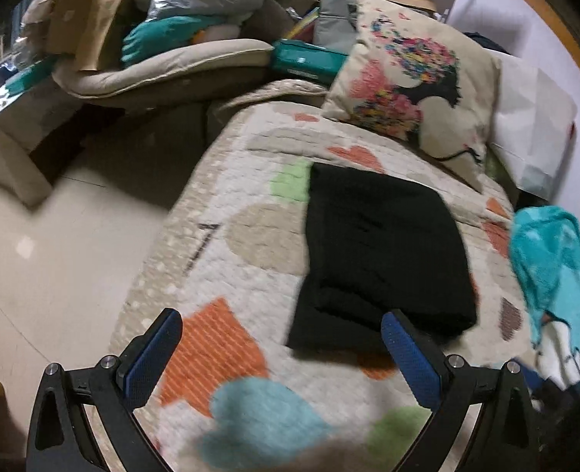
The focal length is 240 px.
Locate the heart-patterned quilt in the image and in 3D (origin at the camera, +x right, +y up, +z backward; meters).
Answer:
(245, 251), at (-0.042, -0.014, -0.217)

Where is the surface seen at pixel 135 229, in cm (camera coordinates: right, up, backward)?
(-44.3, 2.1, -57.7)

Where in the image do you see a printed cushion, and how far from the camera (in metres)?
(414, 96), 0.328 metres

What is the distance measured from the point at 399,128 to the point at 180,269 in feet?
1.37

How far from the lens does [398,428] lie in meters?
0.14

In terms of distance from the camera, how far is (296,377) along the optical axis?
0.16 m

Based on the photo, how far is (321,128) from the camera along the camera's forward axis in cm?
37.0

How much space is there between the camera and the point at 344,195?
0.20m

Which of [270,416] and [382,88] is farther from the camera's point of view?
[382,88]

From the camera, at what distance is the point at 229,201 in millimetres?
252

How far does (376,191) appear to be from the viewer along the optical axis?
21.7 cm

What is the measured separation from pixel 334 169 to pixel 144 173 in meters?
0.76

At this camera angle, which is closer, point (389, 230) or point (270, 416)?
point (270, 416)

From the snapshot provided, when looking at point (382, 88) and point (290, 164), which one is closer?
point (290, 164)

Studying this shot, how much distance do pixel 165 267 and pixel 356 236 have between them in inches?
7.16

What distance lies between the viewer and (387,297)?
0.16 metres

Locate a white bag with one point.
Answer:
[530, 135]

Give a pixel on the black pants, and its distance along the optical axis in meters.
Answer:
(383, 251), 0.185 meters

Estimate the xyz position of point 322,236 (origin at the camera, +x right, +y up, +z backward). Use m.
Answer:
(0.024, 0.000, -0.174)

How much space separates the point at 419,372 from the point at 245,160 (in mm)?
295

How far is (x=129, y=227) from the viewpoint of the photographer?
0.58 meters
